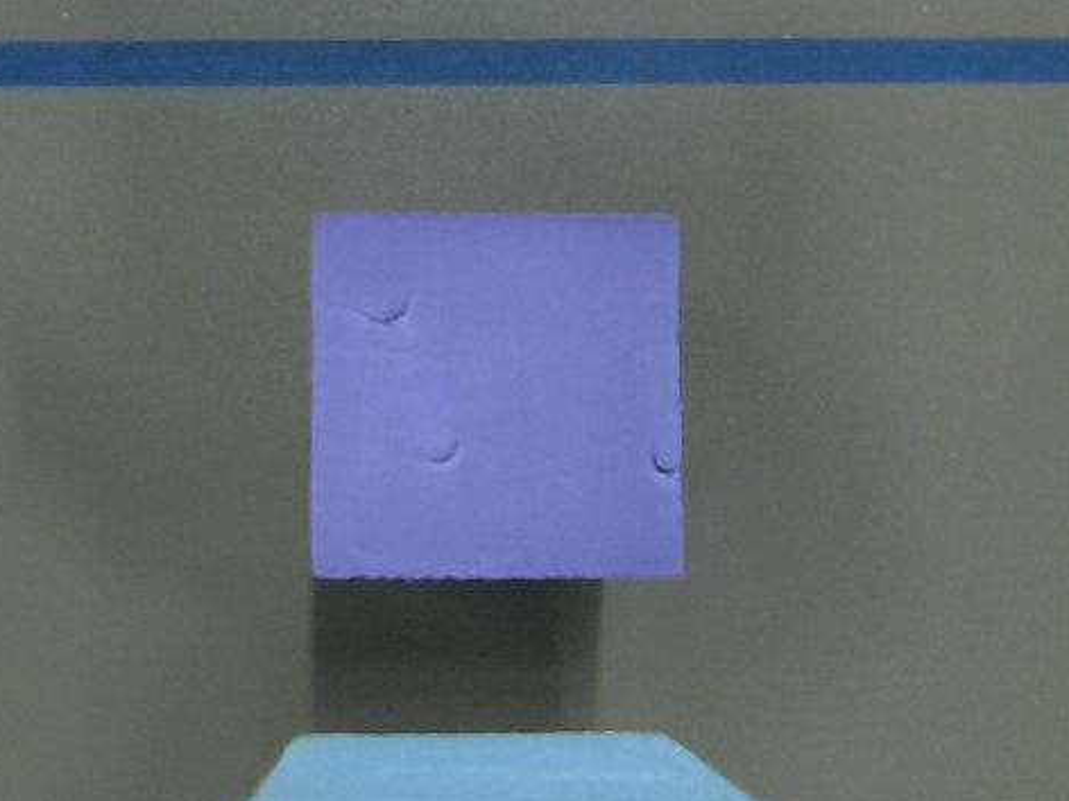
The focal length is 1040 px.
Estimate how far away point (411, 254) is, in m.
0.171
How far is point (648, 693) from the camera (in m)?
0.230
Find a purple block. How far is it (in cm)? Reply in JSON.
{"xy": [499, 410], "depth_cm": 17.1}
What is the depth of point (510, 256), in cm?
17.1
